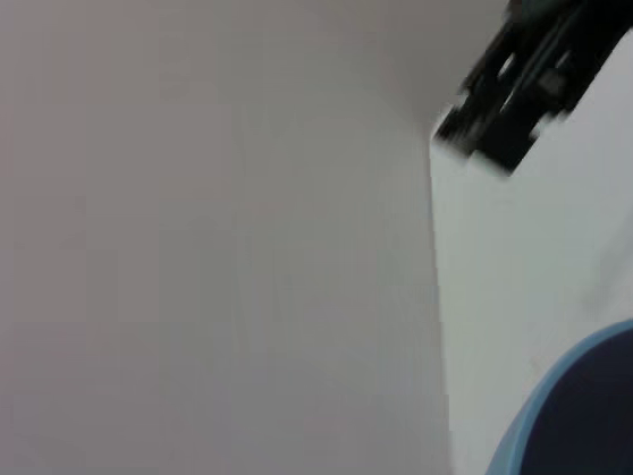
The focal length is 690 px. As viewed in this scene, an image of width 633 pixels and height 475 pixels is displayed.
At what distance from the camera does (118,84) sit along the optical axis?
52.3cm

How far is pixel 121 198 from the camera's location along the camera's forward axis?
478 millimetres

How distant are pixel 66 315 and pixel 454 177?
0.412 meters

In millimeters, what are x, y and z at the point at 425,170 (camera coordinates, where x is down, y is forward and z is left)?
(-70, 729, -115)

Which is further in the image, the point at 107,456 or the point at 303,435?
the point at 303,435

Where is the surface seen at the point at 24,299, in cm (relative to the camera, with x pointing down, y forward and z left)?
(3.7, 40.4, 17.1)

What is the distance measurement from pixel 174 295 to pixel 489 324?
9.98 inches

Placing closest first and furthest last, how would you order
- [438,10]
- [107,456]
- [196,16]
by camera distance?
1. [107,456]
2. [196,16]
3. [438,10]

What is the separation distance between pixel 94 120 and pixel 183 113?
3.06 inches

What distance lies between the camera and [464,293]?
601 millimetres

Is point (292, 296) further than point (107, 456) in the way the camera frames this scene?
Yes

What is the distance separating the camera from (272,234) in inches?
21.50

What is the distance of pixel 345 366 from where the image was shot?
0.519 m

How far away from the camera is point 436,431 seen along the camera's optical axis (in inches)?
21.24

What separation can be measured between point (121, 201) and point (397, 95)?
385 millimetres

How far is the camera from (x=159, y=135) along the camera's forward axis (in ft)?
1.720

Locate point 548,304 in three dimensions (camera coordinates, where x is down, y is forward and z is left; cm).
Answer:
(4.9, 51.1, -16.8)

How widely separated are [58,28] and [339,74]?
291 millimetres

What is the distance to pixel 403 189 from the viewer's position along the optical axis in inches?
27.02

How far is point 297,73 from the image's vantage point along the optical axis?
66.6cm

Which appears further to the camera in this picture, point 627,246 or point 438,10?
point 438,10

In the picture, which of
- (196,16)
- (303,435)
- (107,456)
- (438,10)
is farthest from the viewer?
(438,10)

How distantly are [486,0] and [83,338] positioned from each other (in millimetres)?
663
